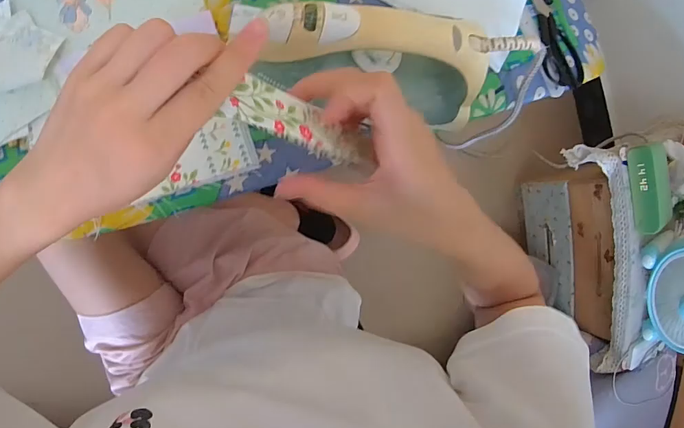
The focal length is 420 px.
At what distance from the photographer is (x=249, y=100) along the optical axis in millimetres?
197

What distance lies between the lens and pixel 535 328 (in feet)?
0.96

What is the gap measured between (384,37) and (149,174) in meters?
0.20

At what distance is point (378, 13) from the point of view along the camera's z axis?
288 millimetres

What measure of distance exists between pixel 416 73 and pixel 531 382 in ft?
0.87

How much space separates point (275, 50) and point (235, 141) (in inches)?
3.89

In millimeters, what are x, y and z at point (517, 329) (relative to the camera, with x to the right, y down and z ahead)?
(137, 88, 295)

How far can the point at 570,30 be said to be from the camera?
458 mm

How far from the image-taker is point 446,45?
0.994 ft

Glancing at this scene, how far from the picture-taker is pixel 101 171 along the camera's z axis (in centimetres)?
17.1

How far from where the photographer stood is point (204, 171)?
0.37 m

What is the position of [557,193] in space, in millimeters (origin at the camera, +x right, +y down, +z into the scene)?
(497, -30, 876)

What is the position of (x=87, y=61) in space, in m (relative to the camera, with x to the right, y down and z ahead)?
(-0.118, -0.072, 0.163)

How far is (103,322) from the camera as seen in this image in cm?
45.3

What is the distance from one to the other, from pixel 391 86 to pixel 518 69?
32.0 centimetres

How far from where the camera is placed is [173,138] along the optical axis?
0.17 metres
